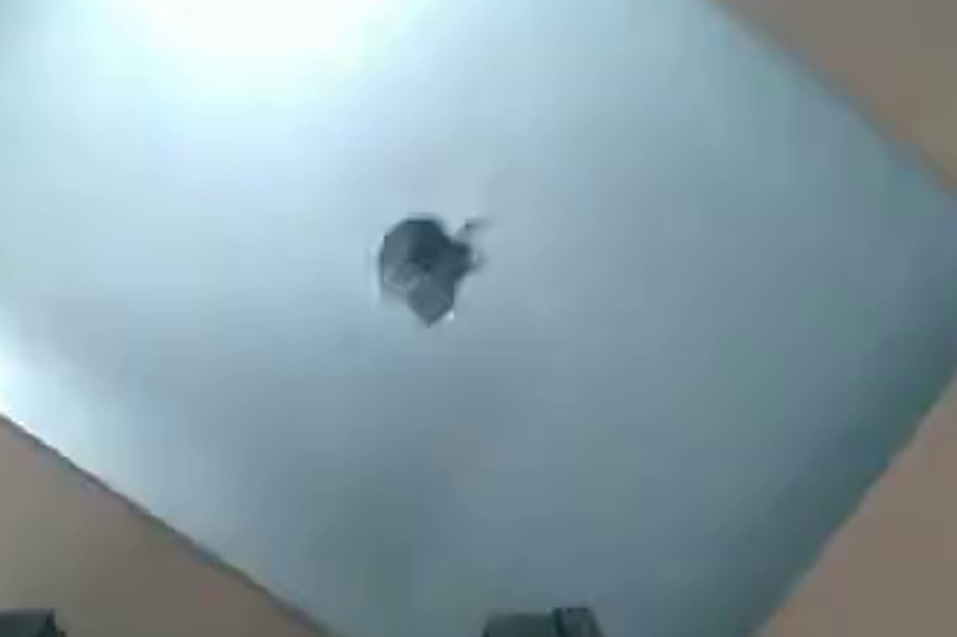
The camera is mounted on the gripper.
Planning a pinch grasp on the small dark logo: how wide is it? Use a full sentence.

From the image, the width of the small dark logo is estimated at 2.6 centimetres.

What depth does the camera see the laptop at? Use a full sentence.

Along the camera's viewing axis, the laptop is 32.0 centimetres out.

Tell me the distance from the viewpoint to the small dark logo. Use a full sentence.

From the lens, the small dark logo is about 32.6 centimetres away.

